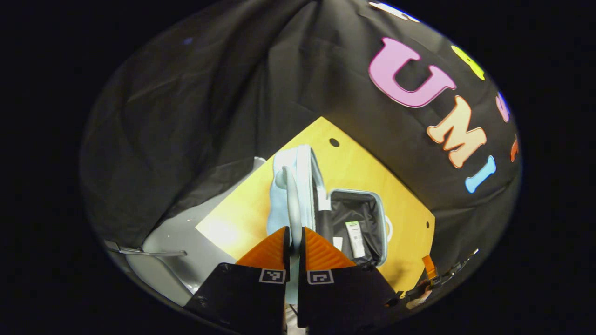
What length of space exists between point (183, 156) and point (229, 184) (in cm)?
52.7

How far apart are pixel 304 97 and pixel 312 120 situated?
16.2cm

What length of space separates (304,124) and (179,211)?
1.056 metres

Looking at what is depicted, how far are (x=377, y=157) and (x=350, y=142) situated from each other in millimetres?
171

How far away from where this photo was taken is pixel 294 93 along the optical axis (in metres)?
0.663

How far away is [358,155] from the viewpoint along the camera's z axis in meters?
0.670

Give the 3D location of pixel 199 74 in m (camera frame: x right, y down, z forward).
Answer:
(-0.304, -0.335, 0.287)

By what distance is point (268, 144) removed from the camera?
40.22 inches

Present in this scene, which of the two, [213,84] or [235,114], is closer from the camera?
[213,84]

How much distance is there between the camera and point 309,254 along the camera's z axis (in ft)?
0.290

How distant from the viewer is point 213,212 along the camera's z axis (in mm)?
313

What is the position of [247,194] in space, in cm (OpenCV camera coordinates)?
(-13.2, 7.5, 37.5)

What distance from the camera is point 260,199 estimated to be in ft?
1.247

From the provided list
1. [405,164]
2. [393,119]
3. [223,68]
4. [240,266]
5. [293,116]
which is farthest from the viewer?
[293,116]

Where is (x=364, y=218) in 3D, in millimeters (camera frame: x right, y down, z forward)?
(231, 193, 454)

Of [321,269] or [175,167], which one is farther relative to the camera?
[175,167]

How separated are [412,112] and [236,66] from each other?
2.226 feet

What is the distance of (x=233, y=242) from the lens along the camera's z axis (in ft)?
0.967

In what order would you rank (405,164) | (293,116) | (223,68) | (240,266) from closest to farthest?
(240,266) → (223,68) → (405,164) → (293,116)

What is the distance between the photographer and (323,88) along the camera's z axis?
0.579 meters

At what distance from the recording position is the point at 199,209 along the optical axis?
85.2 centimetres

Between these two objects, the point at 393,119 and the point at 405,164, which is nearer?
the point at 393,119

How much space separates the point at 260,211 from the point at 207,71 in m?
0.522
